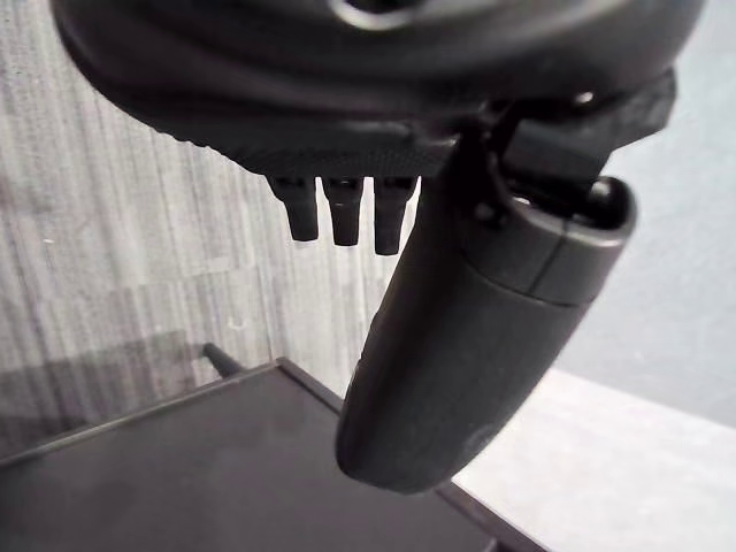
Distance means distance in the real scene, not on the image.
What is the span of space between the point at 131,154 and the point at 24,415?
0.470m

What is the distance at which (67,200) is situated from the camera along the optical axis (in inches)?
22.10

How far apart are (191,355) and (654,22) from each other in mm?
813

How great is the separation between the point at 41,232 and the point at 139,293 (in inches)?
6.63

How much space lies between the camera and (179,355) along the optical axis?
70.9 cm

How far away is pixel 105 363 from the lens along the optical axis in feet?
2.080

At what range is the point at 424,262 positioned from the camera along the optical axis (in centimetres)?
5.9

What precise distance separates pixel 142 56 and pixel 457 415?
0.242 ft

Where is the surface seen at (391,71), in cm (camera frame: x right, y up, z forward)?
(0.3, 2.8, 4.6)

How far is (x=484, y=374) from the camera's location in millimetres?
57

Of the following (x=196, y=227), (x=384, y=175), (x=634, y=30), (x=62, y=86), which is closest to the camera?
(x=634, y=30)

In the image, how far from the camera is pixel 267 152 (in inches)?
2.37

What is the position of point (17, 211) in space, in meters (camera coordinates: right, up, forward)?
(-0.540, 0.115, 0.527)

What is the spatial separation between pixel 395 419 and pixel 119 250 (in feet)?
2.356

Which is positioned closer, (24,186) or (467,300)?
(467,300)

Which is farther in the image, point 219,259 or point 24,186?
point 219,259

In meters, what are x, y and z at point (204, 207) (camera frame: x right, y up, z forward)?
(-0.325, 0.154, 0.684)

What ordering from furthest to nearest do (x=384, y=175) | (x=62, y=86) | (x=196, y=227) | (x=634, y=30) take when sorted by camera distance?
(x=196, y=227)
(x=62, y=86)
(x=384, y=175)
(x=634, y=30)

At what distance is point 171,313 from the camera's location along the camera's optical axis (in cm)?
68.8

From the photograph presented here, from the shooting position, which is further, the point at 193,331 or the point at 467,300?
the point at 193,331

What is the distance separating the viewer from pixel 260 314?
803mm

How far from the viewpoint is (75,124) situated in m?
0.542

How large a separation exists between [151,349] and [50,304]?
0.574ft
